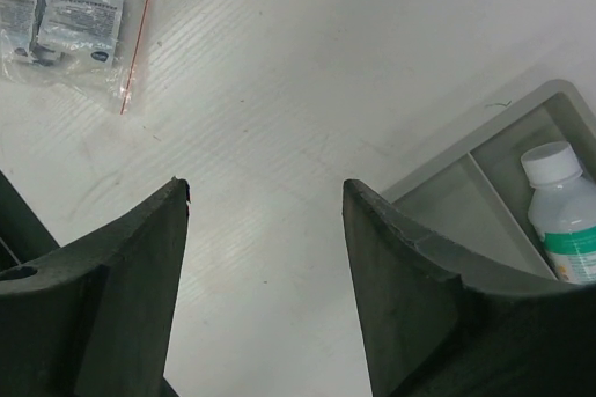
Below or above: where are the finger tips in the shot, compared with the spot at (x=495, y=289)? above
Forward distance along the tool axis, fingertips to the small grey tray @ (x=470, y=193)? 8 centimetres
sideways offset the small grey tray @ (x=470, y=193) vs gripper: 14 centimetres to the right
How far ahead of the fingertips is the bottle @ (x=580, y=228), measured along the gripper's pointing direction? 4 centimetres
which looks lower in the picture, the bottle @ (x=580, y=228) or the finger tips the bottle @ (x=580, y=228)
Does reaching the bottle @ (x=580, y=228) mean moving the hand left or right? right
